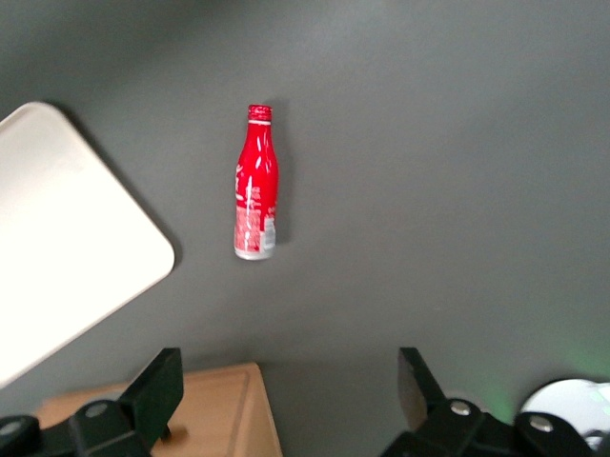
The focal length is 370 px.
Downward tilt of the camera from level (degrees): 74
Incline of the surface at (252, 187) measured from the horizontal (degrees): 3
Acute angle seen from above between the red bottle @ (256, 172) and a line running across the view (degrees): 87
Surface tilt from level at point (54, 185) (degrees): 0
